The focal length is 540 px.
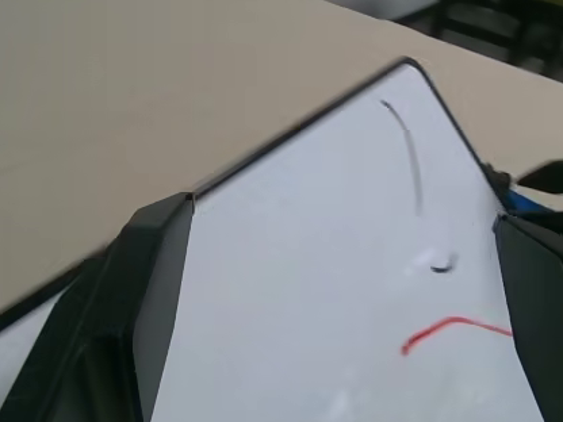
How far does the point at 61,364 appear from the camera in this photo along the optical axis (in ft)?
0.241

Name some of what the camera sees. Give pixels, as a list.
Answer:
- board [316, 210]

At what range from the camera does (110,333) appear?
0.257 feet

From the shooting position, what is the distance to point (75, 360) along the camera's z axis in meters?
0.074

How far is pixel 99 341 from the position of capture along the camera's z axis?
0.078 m
